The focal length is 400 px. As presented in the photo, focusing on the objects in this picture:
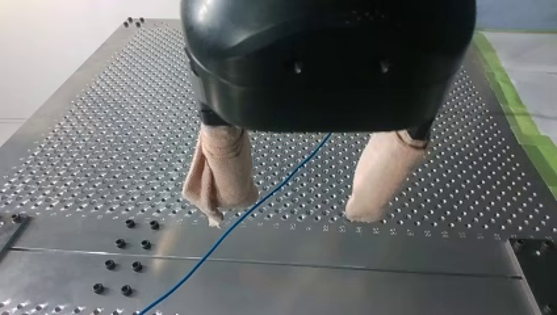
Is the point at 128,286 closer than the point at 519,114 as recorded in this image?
Yes

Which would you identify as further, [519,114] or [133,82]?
[133,82]

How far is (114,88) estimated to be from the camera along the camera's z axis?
0.740 m

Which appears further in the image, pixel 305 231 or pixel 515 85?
pixel 515 85

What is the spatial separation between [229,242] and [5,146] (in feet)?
1.326

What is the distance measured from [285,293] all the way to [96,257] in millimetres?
217

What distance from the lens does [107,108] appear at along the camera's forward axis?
2.255 feet

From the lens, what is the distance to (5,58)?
1365 mm

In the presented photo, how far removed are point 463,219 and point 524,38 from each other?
64.0 centimetres

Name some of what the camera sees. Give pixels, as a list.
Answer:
- thin blue cable (264, 198)

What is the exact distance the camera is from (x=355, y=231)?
475mm

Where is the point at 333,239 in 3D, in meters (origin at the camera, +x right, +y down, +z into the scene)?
(0.058, 0.082, 0.466)

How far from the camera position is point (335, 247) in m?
0.457

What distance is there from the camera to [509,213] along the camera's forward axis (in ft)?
1.628

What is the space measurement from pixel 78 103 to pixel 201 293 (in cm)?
46.8

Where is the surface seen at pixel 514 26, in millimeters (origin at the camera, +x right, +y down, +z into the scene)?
(560, -347, 970)

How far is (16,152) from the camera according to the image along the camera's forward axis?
1.952 feet

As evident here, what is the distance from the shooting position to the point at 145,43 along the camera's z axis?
0.891 m
